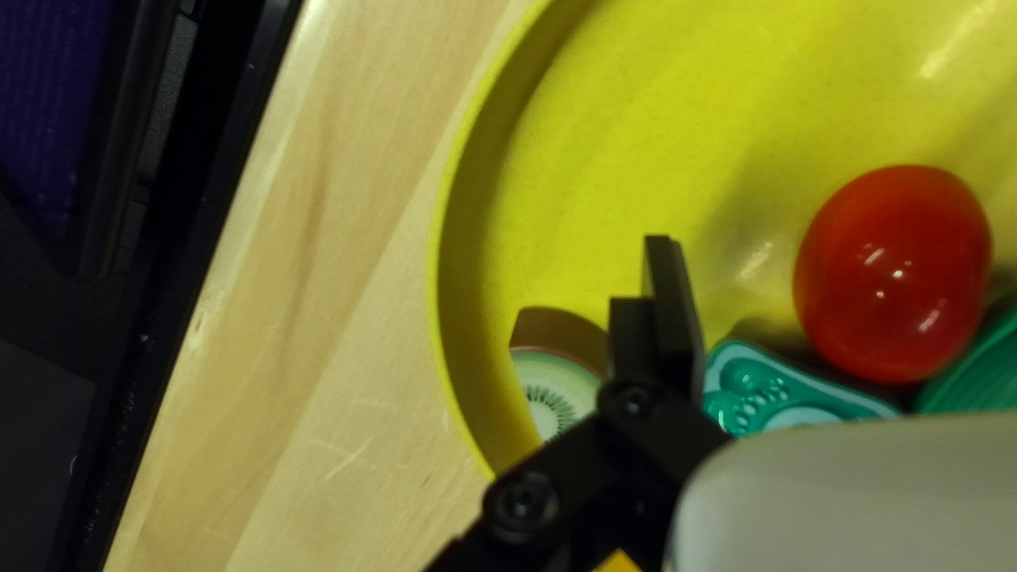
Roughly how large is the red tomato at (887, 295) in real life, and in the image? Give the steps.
True span: about 5.5 cm
Endpoints: (875, 380), (907, 166)
Span in the image = sqrt((907 - 875)^2 + (380 - 166)^2) = 216 px
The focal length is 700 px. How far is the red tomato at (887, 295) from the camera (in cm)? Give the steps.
Distance = focal length * true span / span in the image = 700 * 5.5 / 216 = 17.8 cm
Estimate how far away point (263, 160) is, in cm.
19.2
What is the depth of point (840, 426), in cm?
7.8
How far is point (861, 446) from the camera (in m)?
0.075
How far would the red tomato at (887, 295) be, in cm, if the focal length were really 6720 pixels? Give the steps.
Distance = focal length * true span / span in the image = 6720 * 5.5 / 216 = 171.1 cm
